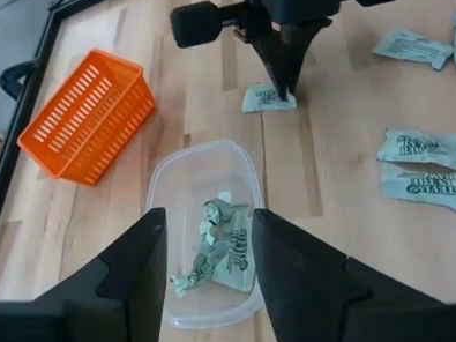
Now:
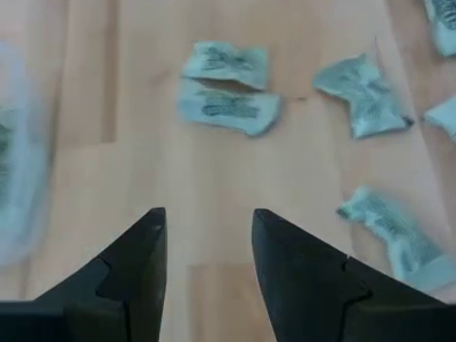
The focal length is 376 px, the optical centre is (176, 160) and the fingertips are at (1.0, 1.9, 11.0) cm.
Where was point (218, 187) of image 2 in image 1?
[432, 257]
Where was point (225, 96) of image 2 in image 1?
[425, 177]
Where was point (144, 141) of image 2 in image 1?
[351, 215]
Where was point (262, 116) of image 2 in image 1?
out of view
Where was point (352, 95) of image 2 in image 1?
out of view
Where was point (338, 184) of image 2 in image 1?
out of view
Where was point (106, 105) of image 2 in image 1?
[310, 185]
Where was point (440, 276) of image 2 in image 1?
out of view
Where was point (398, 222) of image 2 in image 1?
out of view
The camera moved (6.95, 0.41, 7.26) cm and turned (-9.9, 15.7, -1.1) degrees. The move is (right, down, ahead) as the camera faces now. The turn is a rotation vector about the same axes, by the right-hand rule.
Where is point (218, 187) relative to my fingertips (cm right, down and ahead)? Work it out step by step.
In image 1: (432, 257)
Lens distortion: small
Corrected for the turn = (432, 257) rotated by (9.9, -15.7, 1.1) degrees = (297, 185)
Disparity in x = 297 − 218 = 79 px
Pixels from centre = 297 − 176 = 121 px
Depth = (focal length × move right − pixels from centre × move ahead) / disparity = (376 × 6.95 − 121 × 7.26) / 79 = (2613.2 − 878.46) / 79 = 1734.74 / 79 = 22.0 cm
Right of the camera = (x − centre x) × depth / focal length = (218 − 176) × 22.0 / 376 = 2.5 cm
Down from the camera = (y − centre y) × depth / focal length = (187 − 160) × 22.0 / 376 = 1.6 cm
From the fingertips = (right, down, depth) − fingertips = (2.5, 1.6, 22.0) − (1.0, 1.9, 11.0) = (1.5, -0.3, 11.0) cm
Is that point where the fingertips would close? no
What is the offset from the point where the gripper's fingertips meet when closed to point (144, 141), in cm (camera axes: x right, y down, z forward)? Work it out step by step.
In image 1: (351, 215)
Lens distortion: small
Corrected for the turn = (351, 215) rotated by (9.9, -15.7, 1.1) degrees = (236, 150)
Disparity in x = 236 − 144 = 92 px
Pixels from centre = 236 − 176 = 60 px
Depth = (focal length × move right − pixels from centre × move ahead) / disparity = (376 × 6.95 − 60 × 7.26) / 92 = (2613.2 − 435.6) / 92 = 2177.6 / 92 = 23.7 cm
Right of the camera = (x − centre x) × depth / focal length = (144 − 176) × 23.7 / 376 = -2.0 cm
Down from the camera = (y − centre y) × depth / focal length = (141 − 160) × 23.7 / 376 = -1.2 cm
From the fingertips = (right, down, depth) − fingertips = (-2.0, -1.2, 23.7) − (1.0, 1.9, 11.0) = (-3.0, -3.1, 12.7) cm
Is that point where the fingertips would close? no
